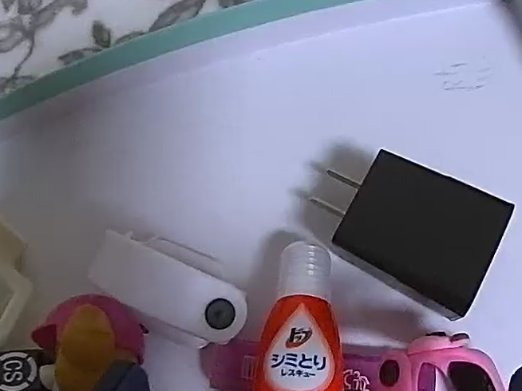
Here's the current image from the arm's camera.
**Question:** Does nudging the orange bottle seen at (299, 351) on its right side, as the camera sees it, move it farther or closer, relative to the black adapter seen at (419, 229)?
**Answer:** farther

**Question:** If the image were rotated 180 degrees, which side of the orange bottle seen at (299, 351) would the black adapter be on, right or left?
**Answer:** left

